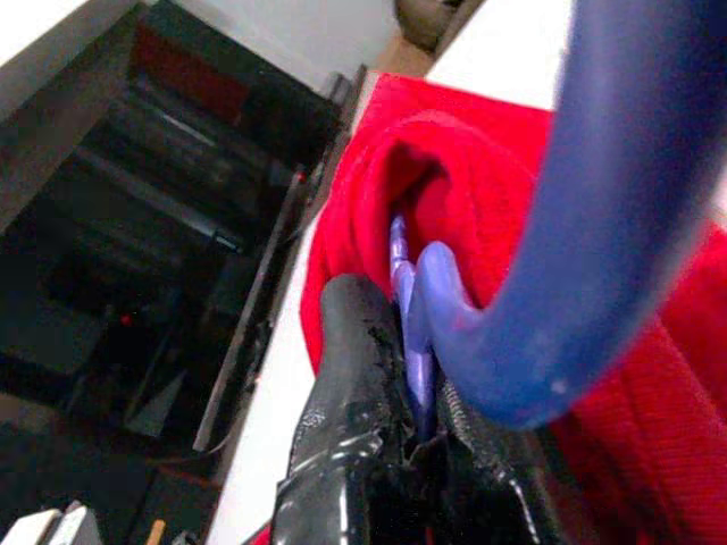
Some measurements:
<question>If you measured from the camera, would point [398, 158] or point [632, 154] be closer?</question>
<answer>point [632, 154]</answer>
<question>distance from camera to point [631, 251]?</question>
<answer>about 6.6 cm</answer>
<question>Determine whether point [373, 338] is located at a distance greater than 20 cm from the camera. Answer yes or no.</question>
<answer>no</answer>
<question>What's the distance to point [339, 420] from the camera position?</question>
<answer>about 5.8 cm</answer>
<question>Depth of point [625, 39] from the viewer?</question>
<answer>about 6.7 cm</answer>
<question>distance camera point [676, 22]</question>
<answer>about 6.5 cm</answer>
<question>How far is point [339, 420] located from point [632, 154]?</question>
<answer>about 5.4 cm</answer>
